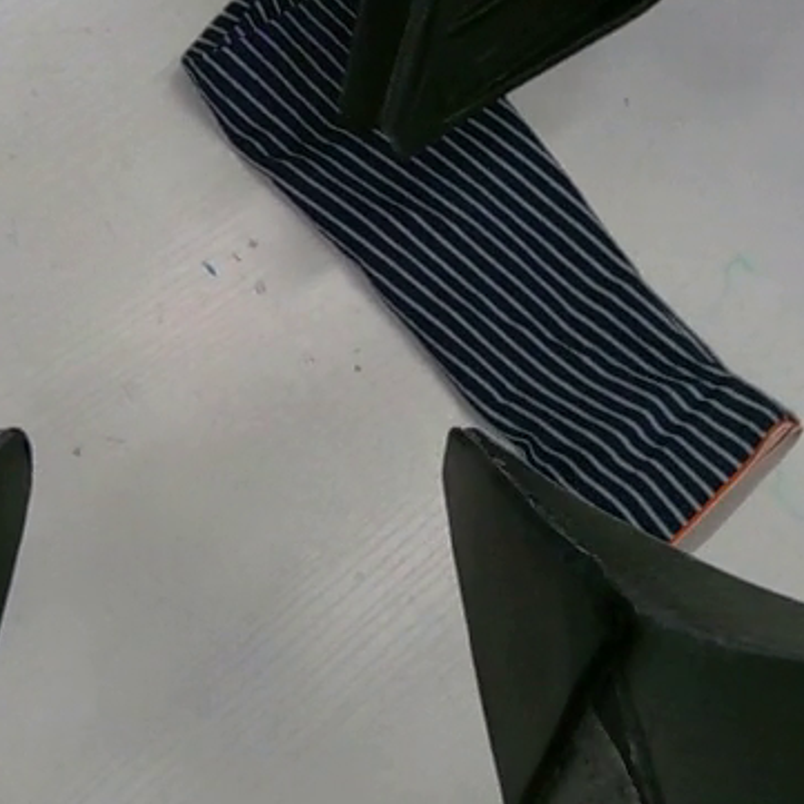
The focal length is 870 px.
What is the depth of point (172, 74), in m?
0.324
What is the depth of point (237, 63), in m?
0.320
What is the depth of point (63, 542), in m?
0.286
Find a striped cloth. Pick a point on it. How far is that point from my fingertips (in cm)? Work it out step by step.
Where the fingertips would meet: at (240, 444), depth ≈ 14.8 cm
Striped cloth: at (475, 237), depth ≈ 32.3 cm
Ahead = object depth - fingertip depth = 32.3 - 14.8 = 17.5 cm
Right of the fingertips ≈ 7.8 cm
Down from the fingertips ≈ -4.8 cm
Distance = √(ahead² + right² + down²) = √(17.5² + 7.8² + (-4.8)²) = 19.8 cm
